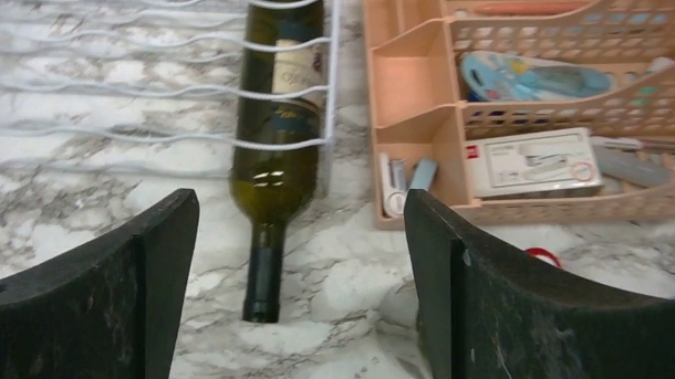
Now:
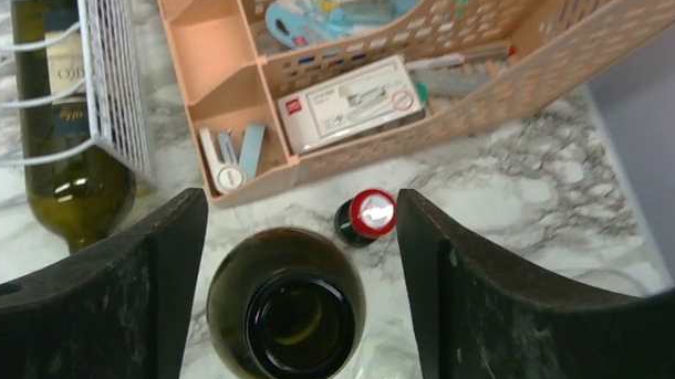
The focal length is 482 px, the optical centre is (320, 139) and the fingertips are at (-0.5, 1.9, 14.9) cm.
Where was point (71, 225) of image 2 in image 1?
[258, 209]
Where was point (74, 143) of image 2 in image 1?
[289, 139]
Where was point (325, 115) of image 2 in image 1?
[501, 168]
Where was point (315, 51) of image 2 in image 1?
[510, 107]
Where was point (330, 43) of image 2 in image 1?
[525, 102]
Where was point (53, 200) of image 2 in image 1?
[250, 183]
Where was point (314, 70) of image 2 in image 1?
[497, 123]
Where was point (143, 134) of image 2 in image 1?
[331, 144]
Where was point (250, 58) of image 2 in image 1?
[449, 99]
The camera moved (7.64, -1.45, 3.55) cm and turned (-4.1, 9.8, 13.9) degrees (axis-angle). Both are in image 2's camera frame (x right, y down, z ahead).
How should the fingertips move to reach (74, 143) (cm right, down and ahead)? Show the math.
Match in image 1: (289, 139)
Lens distortion: small
Corrected for the turn = (289, 139) rotated by (4.1, -9.8, -13.9) degrees = (202, 122)
Shift in x = 202 − 74 = 128 px
Pixels from centre = 202 − 320 = -118 px
Depth = (focal length × move right − pixels from centre × move ahead) / shift = (482 × 7.64 − (-118) × 3.55) / 128 = (3682.48 − (-418.9)) / 128 = 4101.38 / 128 = 32.0 cm
Right of the camera ≈ -16.5 cm
Down from the camera ≈ 0.3 cm
Offset = (right, down, depth) − fingertips = (-16.5, 0.3, 32.0) − (-0.5, 1.9, 14.9) = (-16.0, -1.6, 17.1) cm
If I closed now, would that point be between the fingertips? no
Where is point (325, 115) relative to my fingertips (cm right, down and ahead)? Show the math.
Match in image 1: (501, 168)
Lens distortion: small
Corrected for the turn = (501, 168) rotated by (4.1, -9.8, -13.9) degrees = (410, 101)
Shift in x = 410 − 325 = 85 px
Pixels from centre = 410 − 320 = 90 px
Depth = (focal length × move right − pixels from centre × move ahead) / shift = (482 × 7.64 − 90 × 3.55) / 85 = (3682.48 − 319.5) / 85 = 3362.98 / 85 = 39.6 cm
Right of the camera = (x − centre x) × depth / focal length = (325 − 320) × 39.6 / 482 = 0.4 cm
Down from the camera = (y − centre y) × depth / focal length = (115 − 139) × 39.6 / 482 = -2.0 cm
Offset = (right, down, depth) − fingertips = (0.4, -2.0, 39.6) − (-0.5, 1.9, 14.9) = (0.9, -3.9, 24.7) cm
If I closed now, would that point be between the fingertips? no
